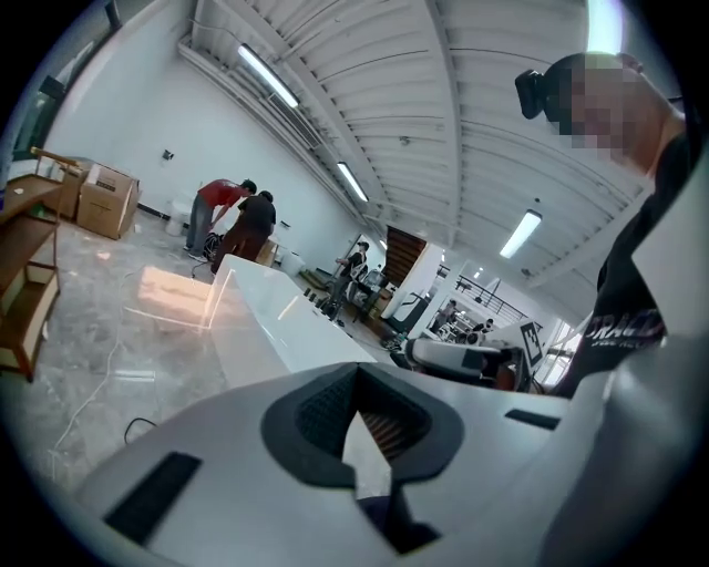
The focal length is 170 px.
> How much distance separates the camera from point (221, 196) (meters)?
It's roughly 1.550 m from the lens.
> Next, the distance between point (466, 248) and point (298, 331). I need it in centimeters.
Estimated: 357.7 cm.
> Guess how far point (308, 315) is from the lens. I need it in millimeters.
It's 1369 mm away.
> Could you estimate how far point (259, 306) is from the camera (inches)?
The depth is 59.3 in.
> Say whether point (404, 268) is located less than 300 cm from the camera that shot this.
No.
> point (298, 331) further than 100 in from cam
No.
